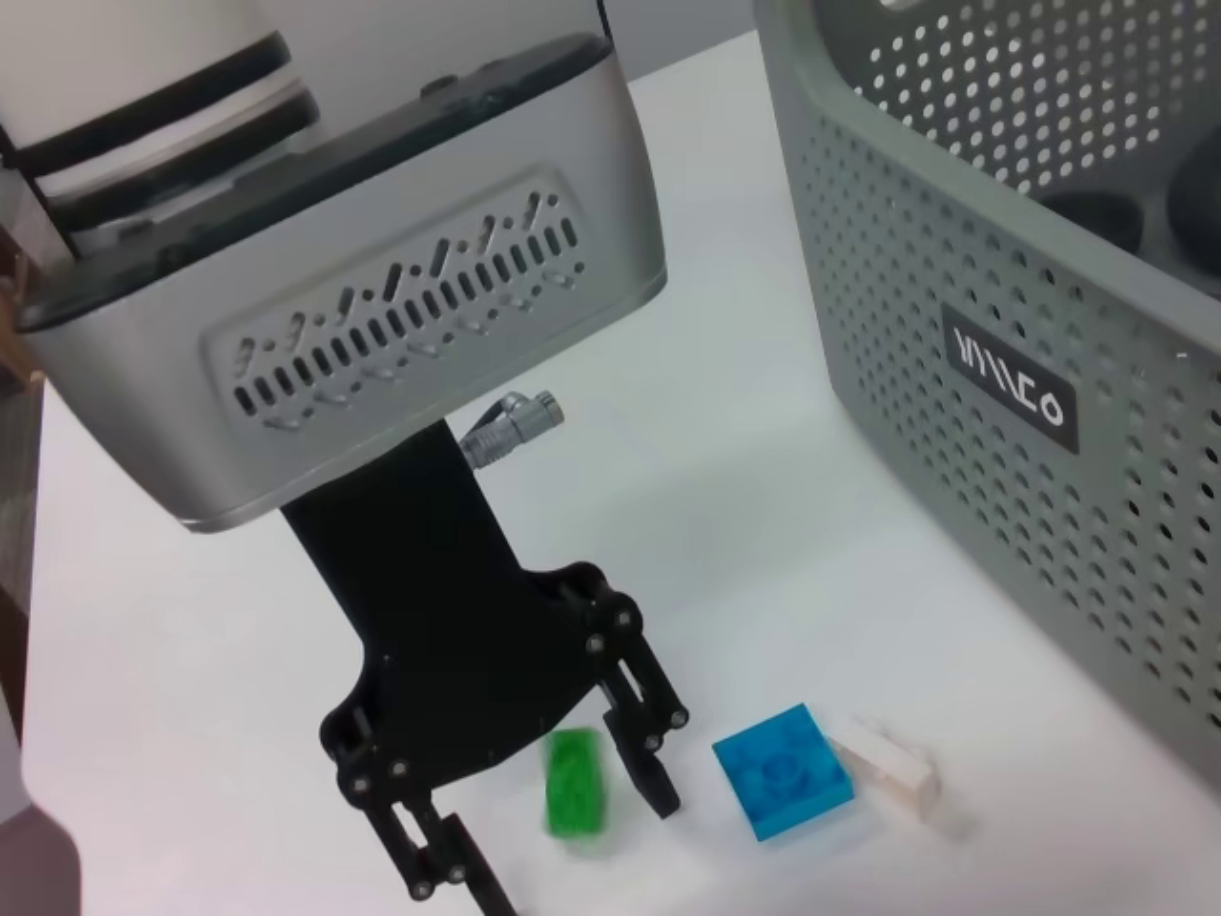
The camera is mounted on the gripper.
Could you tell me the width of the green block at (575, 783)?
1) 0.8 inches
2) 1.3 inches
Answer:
1)
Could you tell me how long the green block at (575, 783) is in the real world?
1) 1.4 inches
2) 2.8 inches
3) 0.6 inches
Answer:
1)
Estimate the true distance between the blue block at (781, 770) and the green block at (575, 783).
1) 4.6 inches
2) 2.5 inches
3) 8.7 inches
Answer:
2)
